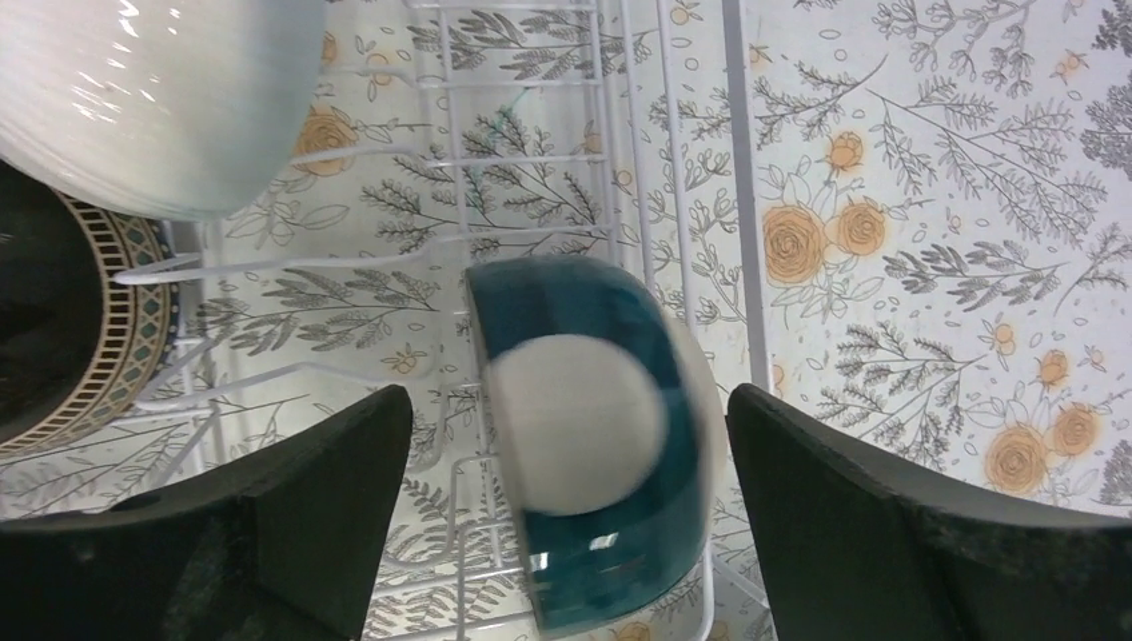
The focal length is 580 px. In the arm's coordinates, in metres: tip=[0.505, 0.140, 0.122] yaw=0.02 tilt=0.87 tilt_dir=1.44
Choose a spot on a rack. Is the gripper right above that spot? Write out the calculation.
Rack: at (446, 254)
Spot straight below the gripper: (568, 398)
Offset right in the image ~ -0.034 m
Offset up in the image ~ 0.049 m
Image right, in the arm's axes = (cos(yaw), sin(yaw)) = (cos(0.02), sin(0.02)) = (1.000, 0.020)
Image up, in the arm's axes = (-sin(yaw), cos(yaw)) = (-0.020, 1.000)
Move = offset right * image right + offset up * image up = -0.034 * (1.000, 0.020) + 0.049 * (-0.020, 1.000) = (-0.035, 0.048) m
Goal = tip + move = (0.505, 0.140) + (-0.035, 0.048) = (0.470, 0.188) m
Length of the move = sqrt((-0.035)**2 + 0.048**2) = 0.059 m
Lined up (within 0.02 m)? 0.059 >= 0.02, so no
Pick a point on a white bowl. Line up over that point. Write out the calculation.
White bowl: at (159, 87)
Spot straight below the gripper: (568, 398)
Offset right in the image ~ -0.098 m
Offset up in the image ~ 0.077 m
Image right, in the arm's axes = (cos(yaw), sin(yaw)) = (cos(0.02), sin(0.02)) = (1.000, 0.020)
Image up, in the arm's axes = (-sin(yaw), cos(yaw)) = (-0.020, 1.000)
Move = offset right * image right + offset up * image up = -0.098 * (1.000, 0.020) + 0.077 * (-0.020, 1.000) = (-0.100, 0.075) m
Goal = tip + move = (0.505, 0.140) + (-0.100, 0.075) = (0.405, 0.215) m
Length of the move = sqrt((-0.100)**2 + 0.075**2) = 0.125 m
Lined up before moving (within 0.02 m)? 0.125 >= 0.02, so no
